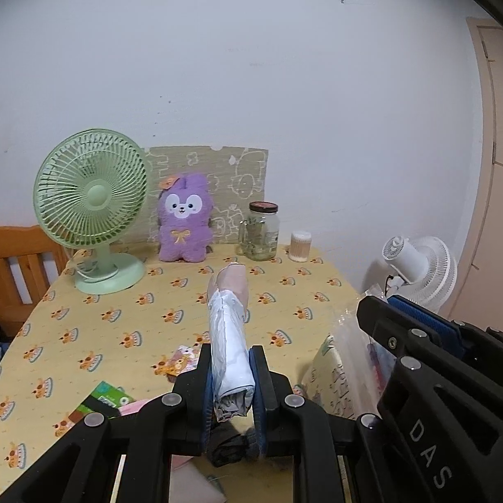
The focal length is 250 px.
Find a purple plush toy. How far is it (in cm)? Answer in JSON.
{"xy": [184, 205], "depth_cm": 57.8}
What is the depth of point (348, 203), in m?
0.711
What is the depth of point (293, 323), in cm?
43.0
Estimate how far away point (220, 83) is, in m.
0.495
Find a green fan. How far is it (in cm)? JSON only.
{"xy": [90, 183], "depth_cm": 33.8}
